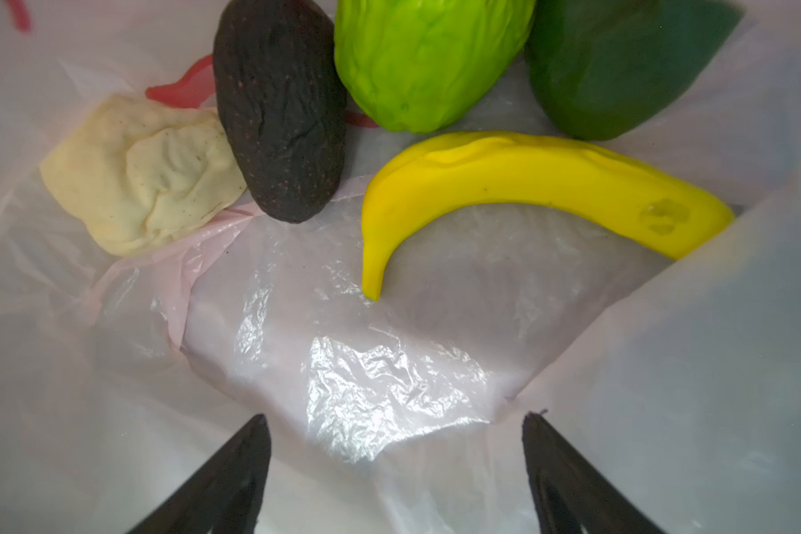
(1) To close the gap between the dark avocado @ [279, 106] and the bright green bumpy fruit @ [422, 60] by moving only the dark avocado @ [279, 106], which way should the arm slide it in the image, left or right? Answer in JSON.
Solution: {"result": "right"}
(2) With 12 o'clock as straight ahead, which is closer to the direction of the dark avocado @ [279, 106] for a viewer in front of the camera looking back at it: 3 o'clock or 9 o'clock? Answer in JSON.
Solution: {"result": "3 o'clock"}
